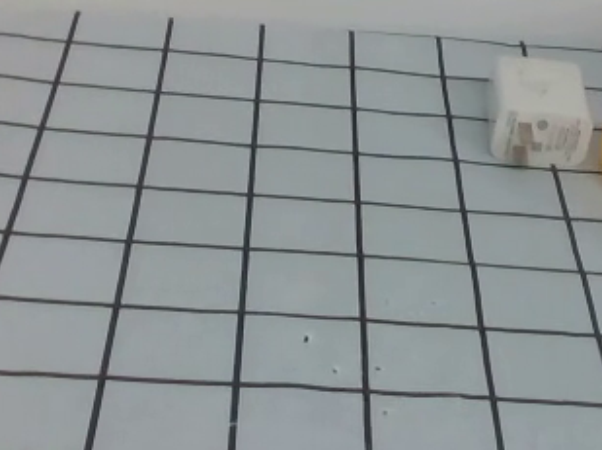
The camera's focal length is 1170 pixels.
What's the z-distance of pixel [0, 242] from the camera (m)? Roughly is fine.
About 0.52 meters.
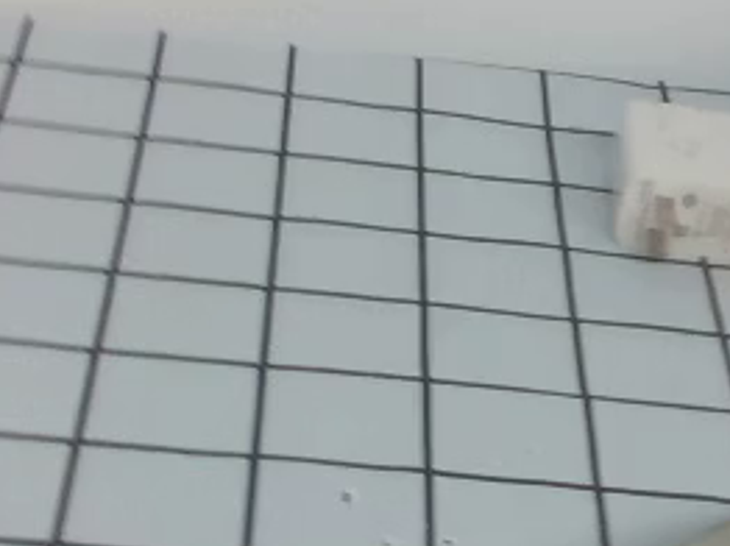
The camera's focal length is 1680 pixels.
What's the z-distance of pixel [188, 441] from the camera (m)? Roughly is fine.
About 0.50 meters.
